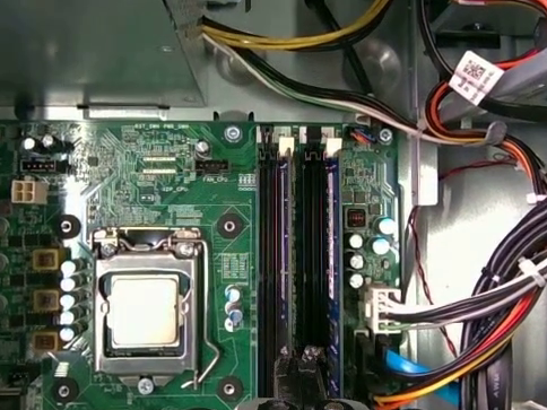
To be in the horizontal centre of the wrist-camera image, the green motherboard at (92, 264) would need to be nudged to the right.
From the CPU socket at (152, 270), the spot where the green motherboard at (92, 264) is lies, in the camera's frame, 2.8 cm to the left, 0.2 cm up and 0.2 cm forward.
